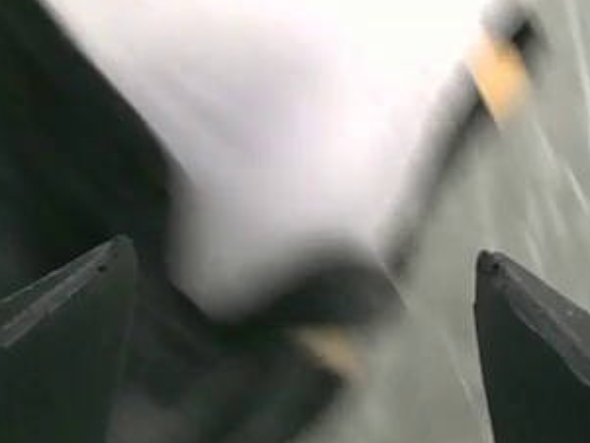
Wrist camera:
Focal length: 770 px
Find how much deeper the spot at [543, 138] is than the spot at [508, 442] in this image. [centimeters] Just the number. 28.3
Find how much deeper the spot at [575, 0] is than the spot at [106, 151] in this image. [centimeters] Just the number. 10.9
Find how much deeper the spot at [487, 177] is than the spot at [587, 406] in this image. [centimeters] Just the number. 31.2
